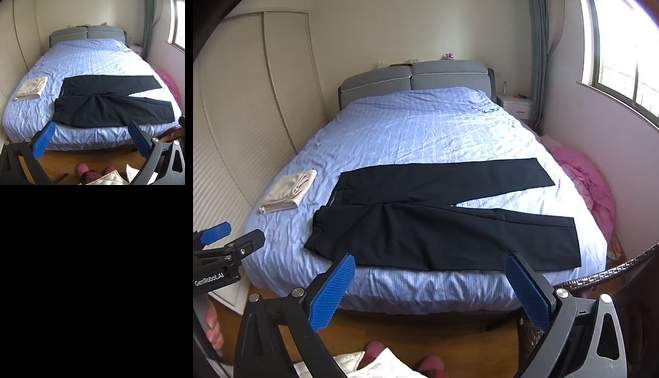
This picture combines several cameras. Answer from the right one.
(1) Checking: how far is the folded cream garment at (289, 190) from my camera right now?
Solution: 26.8 inches
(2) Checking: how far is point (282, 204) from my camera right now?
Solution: 25.8 inches
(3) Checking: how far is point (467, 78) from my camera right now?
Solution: 68.0 inches
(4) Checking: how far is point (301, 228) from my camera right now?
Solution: 23.1 inches
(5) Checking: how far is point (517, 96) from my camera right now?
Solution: 78.9 inches
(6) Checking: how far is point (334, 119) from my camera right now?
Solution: 64.0 inches
